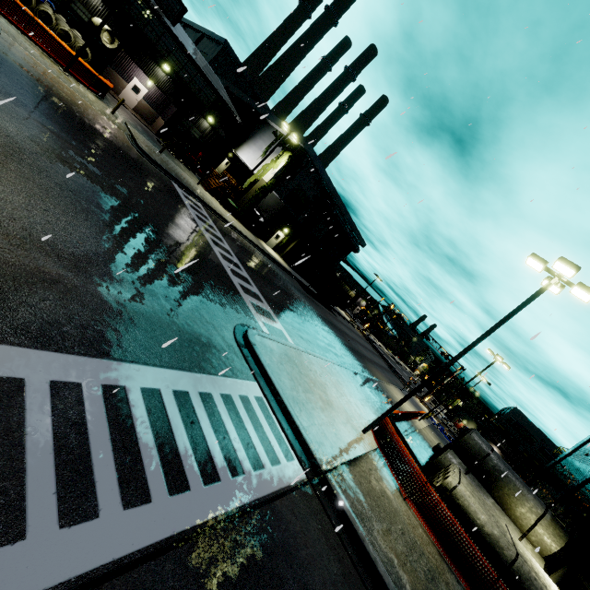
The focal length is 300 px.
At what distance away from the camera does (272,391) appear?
8.96 metres

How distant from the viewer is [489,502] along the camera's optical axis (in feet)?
49.0

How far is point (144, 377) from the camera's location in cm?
549

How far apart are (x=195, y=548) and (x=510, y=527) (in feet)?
57.5

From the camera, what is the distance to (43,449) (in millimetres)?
3457

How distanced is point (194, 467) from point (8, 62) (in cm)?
1744

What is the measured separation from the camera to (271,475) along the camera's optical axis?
6328 mm

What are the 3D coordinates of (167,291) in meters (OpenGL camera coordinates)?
(-3.71, 0.09, -8.57)

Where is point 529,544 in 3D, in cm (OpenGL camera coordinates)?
(1122, -1192, -1410)

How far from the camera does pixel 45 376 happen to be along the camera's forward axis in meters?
4.08

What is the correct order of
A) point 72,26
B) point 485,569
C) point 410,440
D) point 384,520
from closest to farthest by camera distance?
point 384,520 < point 485,569 < point 410,440 < point 72,26

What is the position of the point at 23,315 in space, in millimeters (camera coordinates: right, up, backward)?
(-4120, -315, -4477)

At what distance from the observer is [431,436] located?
3022 cm

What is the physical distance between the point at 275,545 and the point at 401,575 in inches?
207

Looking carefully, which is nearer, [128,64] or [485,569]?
[485,569]

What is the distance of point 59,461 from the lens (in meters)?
3.49

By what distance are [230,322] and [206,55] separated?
5644 centimetres

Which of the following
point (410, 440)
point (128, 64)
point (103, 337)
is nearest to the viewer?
point (103, 337)

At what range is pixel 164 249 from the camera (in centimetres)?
1070

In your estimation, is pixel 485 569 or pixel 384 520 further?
pixel 485 569

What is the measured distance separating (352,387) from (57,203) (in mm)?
15535

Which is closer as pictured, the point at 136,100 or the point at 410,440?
the point at 410,440

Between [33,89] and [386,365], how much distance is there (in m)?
52.6
